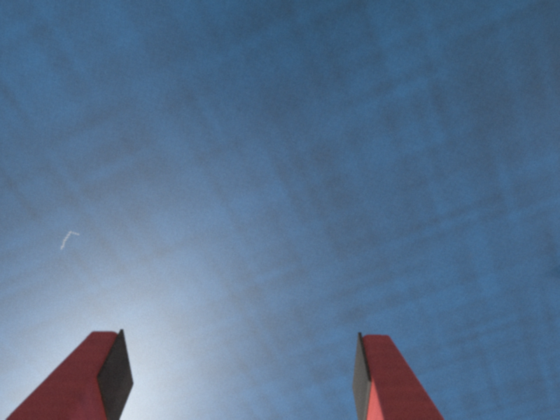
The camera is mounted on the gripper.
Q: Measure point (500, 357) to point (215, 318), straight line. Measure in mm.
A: 107 mm.
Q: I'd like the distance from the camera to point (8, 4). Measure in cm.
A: 11.3 cm.
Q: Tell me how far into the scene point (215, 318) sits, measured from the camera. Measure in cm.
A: 15.7 cm.
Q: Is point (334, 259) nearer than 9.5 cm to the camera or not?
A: No.
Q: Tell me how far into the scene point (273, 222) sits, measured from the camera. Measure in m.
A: 0.140 m.
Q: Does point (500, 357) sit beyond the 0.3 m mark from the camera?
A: No.
